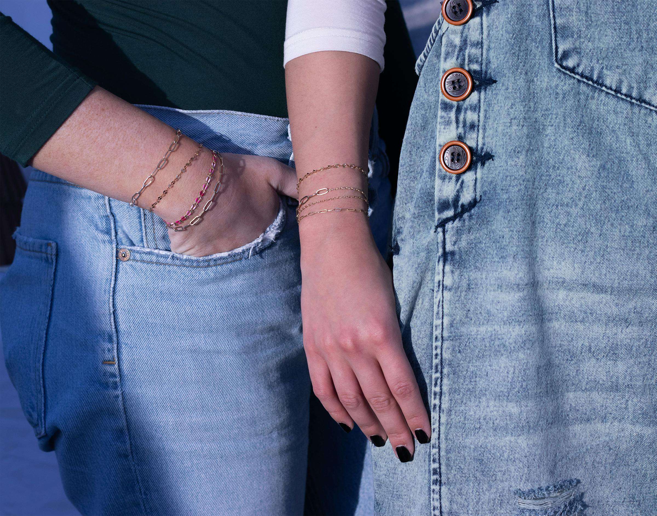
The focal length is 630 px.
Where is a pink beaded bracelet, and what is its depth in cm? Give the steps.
Pixel: (198, 197)
Edge pixels: (174, 228), (216, 153)
Apparent size = √((216 - 174)² + (228 - 153)²) = 86 px
Real size ≈ 6.0 cm
Distance from the camera = focal length · real size / apparent size = 630 · 6.0 / 86 = 44.0 cm
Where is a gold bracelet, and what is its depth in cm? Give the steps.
Pixel: (157, 168)
Edge pixels: (130, 205), (182, 132)
Apparent size = √((182 - 130)² + (205 - 132)²) = 90 px
Real size ≈ 6.2 cm
Distance from the camera = focal length · real size / apparent size = 630 · 6.2 / 90 = 43.4 cm
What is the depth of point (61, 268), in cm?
48.4
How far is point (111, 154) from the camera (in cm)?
42.8
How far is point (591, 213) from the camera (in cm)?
39.7
